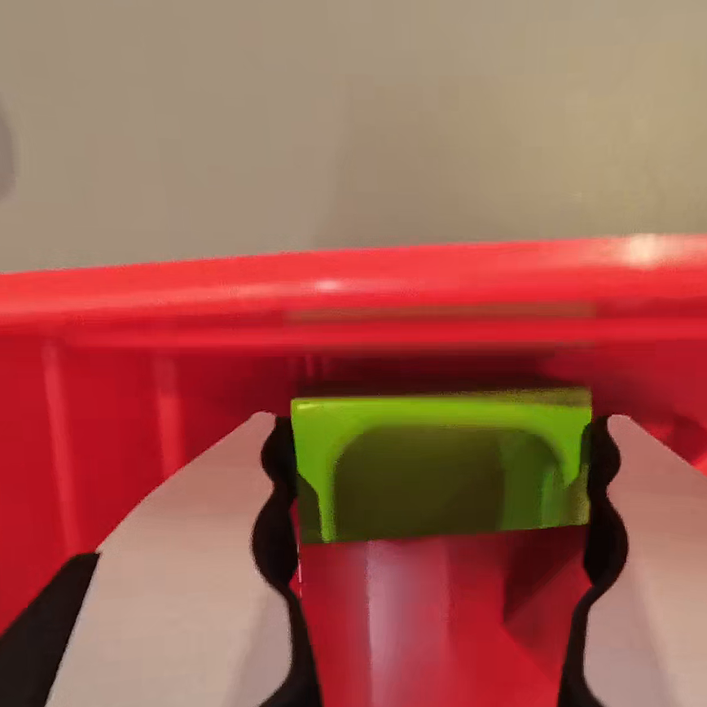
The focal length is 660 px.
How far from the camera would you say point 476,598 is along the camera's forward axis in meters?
0.164

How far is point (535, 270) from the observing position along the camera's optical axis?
0.207 ft

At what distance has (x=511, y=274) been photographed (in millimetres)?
64

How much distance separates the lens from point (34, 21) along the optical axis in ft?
0.649

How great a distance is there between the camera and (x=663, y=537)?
3.32 inches

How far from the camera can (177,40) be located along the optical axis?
187mm

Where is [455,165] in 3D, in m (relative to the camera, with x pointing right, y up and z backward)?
(0.027, 0.043, -0.168)

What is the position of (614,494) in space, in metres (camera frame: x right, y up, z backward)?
(0.041, -0.022, -0.094)

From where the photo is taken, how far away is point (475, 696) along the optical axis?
16.4cm

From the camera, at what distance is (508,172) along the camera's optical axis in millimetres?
164

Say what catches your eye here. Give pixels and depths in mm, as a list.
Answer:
- green block [441,470]: 126 mm
